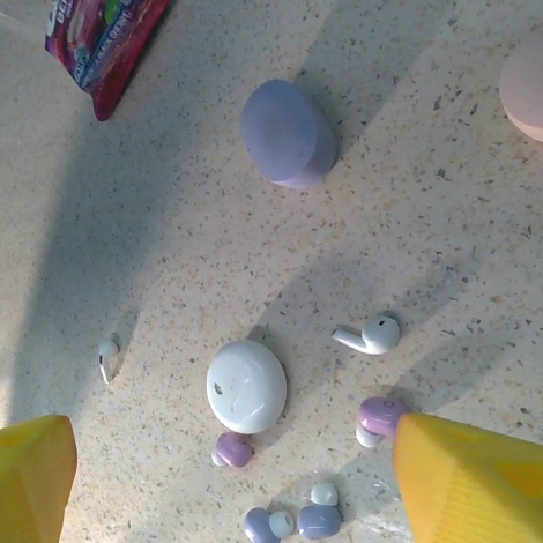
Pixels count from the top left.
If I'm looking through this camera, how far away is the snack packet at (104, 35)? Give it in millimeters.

Approx. 342 millimeters

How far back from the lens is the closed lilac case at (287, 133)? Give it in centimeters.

Approx. 22.2 centimeters

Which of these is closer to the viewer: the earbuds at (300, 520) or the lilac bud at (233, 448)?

The earbuds

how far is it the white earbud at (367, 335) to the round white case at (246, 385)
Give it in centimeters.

Approx. 6.9 centimeters

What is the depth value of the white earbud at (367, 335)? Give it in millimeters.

Approx. 200 millimeters

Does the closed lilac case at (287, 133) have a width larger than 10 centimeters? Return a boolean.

False

